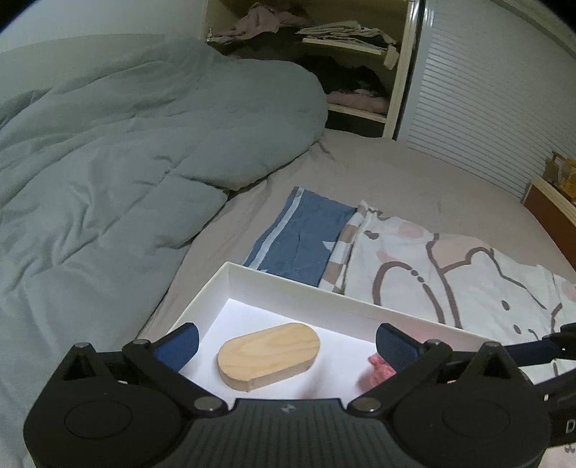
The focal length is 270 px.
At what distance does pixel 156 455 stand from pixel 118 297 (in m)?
0.233

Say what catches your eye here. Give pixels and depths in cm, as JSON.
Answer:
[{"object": "white box", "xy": [324, 298], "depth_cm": 25.1}, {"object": "bed", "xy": [414, 172], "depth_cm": 69.6}, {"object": "stiff wooden block", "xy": [269, 355], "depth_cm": 21.4}]

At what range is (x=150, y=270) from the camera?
26.8 cm

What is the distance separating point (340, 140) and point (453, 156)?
0.476m

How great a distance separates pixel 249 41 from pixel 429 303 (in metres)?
1.072

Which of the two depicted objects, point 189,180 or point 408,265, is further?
point 408,265

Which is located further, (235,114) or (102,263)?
(235,114)

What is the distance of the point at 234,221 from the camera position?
411 millimetres

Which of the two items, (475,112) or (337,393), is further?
(475,112)

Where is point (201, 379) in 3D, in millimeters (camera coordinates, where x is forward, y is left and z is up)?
(210, 74, -100)

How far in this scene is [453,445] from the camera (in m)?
0.038

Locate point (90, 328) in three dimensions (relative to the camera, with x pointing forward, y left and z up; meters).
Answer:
(0.192, 0.179, -0.059)

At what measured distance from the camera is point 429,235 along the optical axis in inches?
16.98

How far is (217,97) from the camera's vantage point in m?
0.549

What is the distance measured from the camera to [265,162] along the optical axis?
0.509m

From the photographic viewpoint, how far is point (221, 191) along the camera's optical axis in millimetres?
414

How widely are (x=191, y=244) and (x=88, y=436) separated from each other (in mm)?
334

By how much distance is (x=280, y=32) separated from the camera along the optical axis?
2.383 feet
